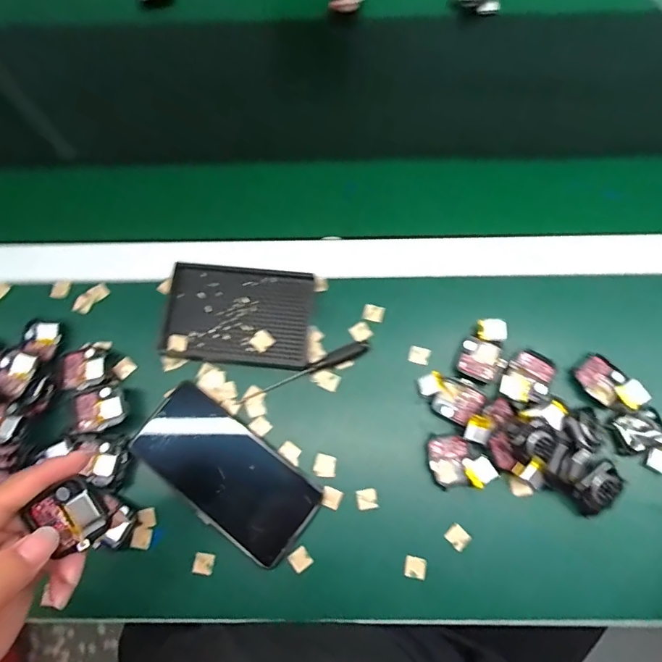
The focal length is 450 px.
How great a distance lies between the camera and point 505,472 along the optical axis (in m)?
0.389

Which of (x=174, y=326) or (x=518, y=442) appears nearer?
(x=518, y=442)

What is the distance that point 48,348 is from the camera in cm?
42.8

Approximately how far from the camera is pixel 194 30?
601mm

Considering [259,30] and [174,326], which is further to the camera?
[259,30]

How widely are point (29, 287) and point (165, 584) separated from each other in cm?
31.3

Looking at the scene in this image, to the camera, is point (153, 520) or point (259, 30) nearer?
point (153, 520)

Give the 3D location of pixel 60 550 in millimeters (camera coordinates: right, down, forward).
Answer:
(-150, 122, 250)

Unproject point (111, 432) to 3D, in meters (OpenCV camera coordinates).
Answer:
(-0.191, 0.088, 0.392)

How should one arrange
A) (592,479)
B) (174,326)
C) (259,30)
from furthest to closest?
(259,30)
(174,326)
(592,479)

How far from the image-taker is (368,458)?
15.70 inches

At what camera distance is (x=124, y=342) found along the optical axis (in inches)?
17.39

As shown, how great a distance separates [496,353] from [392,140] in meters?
0.793

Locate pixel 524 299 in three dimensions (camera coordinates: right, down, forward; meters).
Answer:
(0.190, -0.031, 0.444)

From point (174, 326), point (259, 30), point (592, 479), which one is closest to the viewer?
point (592, 479)

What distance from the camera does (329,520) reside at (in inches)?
15.14

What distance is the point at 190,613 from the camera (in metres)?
0.370

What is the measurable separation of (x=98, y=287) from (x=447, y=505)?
15.14 inches

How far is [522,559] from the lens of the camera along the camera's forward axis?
0.376 m

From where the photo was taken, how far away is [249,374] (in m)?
0.418

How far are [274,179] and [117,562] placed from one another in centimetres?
41.1

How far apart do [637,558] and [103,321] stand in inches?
20.50

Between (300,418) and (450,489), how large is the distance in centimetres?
14.4
